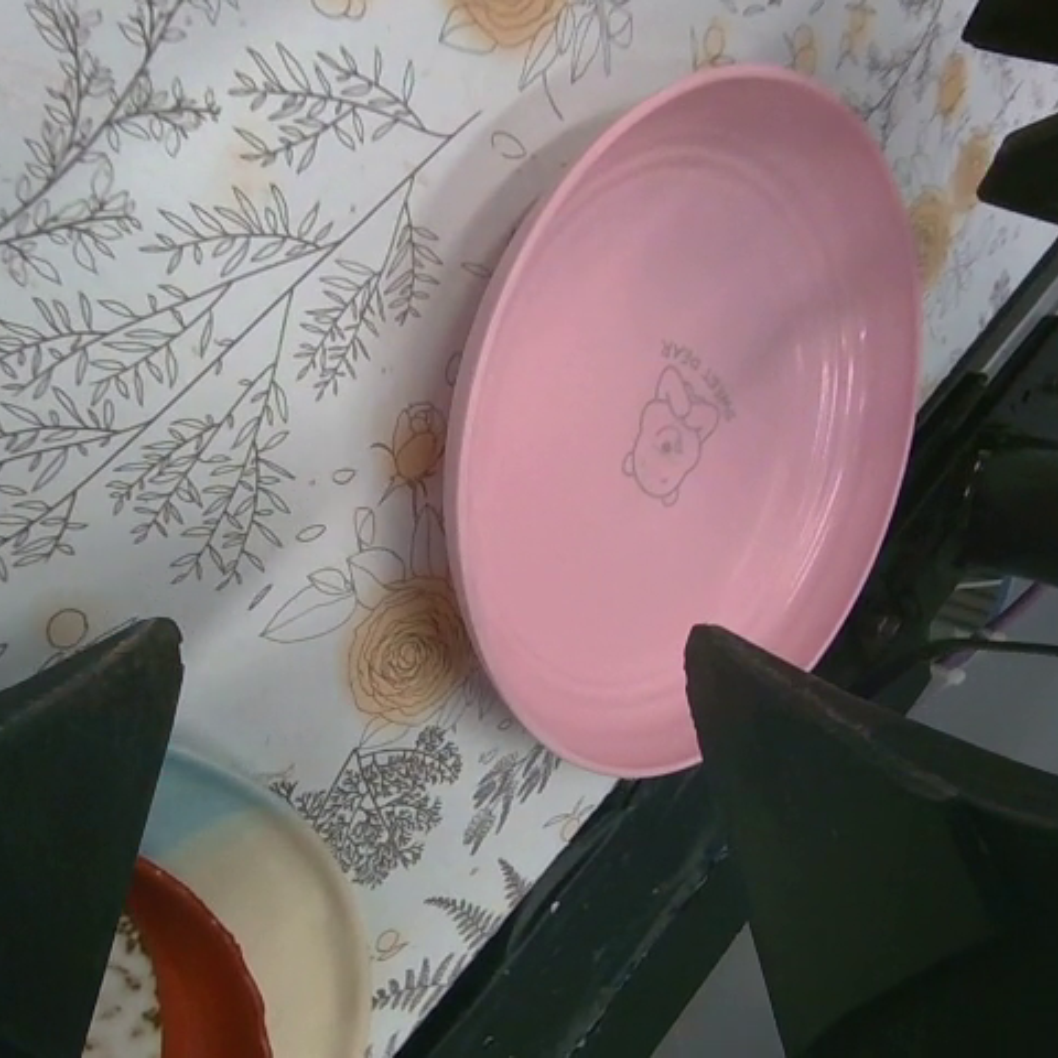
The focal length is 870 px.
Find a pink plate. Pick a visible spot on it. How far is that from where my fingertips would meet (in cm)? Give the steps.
Where the fingertips would meet: at (431, 641), depth ≈ 14.9 cm
Pink plate: at (688, 386), depth ≈ 26.2 cm
Forward = object depth - fingertip depth = 26.2 - 14.9 = 11.3 cm
Right of the fingertips ≈ 7.7 cm
Down from the fingertips ≈ -6.4 cm
Distance = √(forward² + right² + down²) = √(11.3² + 7.7² + (-6.4)²) = 15.1 cm
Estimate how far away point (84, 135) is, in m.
0.16
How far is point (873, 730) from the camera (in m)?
0.09
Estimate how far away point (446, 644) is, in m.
0.24
